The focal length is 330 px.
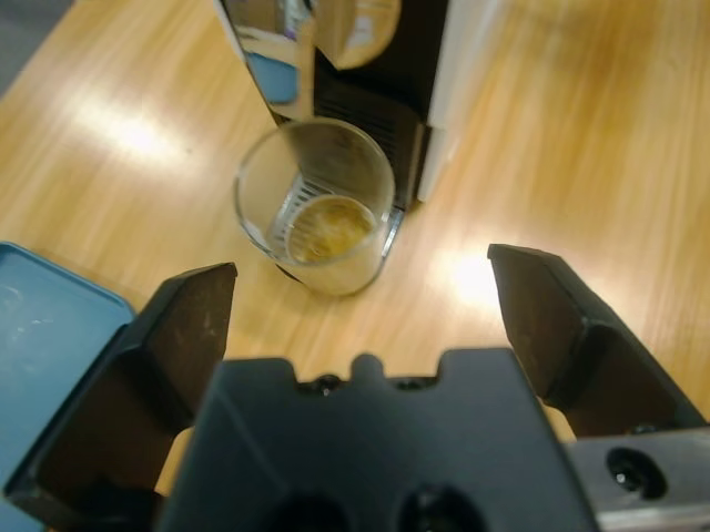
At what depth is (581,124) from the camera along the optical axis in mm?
270

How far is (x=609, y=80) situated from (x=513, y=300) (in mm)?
301

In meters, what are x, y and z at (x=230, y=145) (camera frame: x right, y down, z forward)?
(-0.112, -0.120, 0.278)

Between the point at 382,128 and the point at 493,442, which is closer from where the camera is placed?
the point at 493,442

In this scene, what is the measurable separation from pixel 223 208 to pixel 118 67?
186 mm

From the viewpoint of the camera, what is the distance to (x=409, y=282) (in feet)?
0.814

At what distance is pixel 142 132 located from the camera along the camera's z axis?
11.19 inches

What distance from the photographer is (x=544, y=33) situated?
291 mm

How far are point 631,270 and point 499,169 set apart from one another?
0.407 feet

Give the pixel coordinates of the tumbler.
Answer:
(320, 207)

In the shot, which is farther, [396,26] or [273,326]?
[273,326]

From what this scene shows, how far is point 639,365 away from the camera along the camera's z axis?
6.5cm

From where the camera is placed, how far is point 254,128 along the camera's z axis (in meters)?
0.281

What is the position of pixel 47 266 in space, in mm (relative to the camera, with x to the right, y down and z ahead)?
(-249, -17, 256)

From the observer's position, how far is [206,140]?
0.280 metres

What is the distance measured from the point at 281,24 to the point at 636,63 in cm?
34.3

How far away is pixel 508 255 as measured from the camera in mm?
109

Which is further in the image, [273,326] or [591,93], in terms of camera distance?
[591,93]
